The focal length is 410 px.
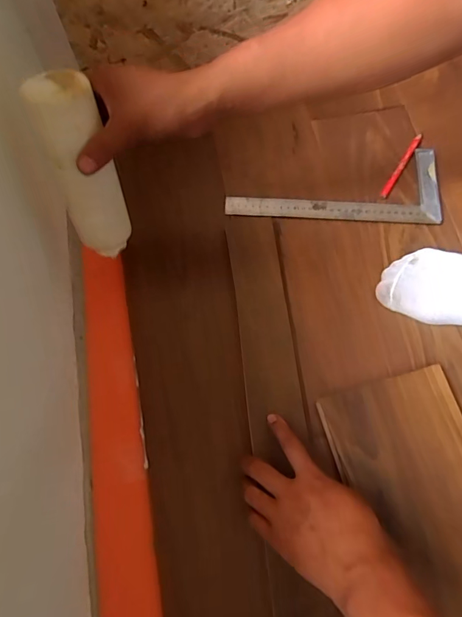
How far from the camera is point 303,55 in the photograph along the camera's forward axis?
1.148 feet

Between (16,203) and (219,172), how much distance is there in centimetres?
36.6

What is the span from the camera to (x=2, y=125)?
0.601 m

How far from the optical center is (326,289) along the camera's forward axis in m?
0.531

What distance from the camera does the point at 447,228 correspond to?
1.862ft

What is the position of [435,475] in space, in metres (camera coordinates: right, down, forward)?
(0.229, 0.187, 0.454)

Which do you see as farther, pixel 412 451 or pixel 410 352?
pixel 410 352

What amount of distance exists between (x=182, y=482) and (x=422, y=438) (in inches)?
11.00

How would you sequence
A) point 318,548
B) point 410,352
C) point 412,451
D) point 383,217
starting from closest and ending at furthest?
point 318,548 < point 412,451 < point 410,352 < point 383,217

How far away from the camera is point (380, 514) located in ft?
1.442

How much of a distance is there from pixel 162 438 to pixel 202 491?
3.06 inches

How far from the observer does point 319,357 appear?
494 mm

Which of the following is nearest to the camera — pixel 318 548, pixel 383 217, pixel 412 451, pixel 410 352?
pixel 318 548

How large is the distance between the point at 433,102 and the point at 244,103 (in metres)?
0.406

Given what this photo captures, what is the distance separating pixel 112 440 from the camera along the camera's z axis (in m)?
0.482

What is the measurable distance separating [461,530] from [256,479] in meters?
0.236

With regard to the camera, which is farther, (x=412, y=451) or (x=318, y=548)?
(x=412, y=451)

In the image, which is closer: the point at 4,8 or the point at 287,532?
the point at 287,532

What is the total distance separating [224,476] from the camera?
47.2 cm

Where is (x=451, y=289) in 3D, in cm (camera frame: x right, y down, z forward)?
(27.3, -2.4, 50.4)

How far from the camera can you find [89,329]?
1.745 ft

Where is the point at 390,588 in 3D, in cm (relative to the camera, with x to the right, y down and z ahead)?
(11.9, 20.8, 30.2)

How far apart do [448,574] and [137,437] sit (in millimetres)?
364
